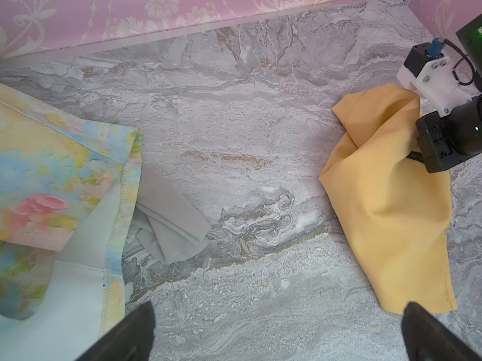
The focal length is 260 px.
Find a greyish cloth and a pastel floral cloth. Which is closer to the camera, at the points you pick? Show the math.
Greyish cloth: pixel (173, 226), depth: about 28.7 cm
Pastel floral cloth: pixel (19, 167), depth: about 21.8 cm
Comparison: 21.8 < 28.7
Closer: pastel floral cloth
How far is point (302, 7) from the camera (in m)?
0.526
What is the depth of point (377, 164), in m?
0.318
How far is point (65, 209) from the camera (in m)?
0.217
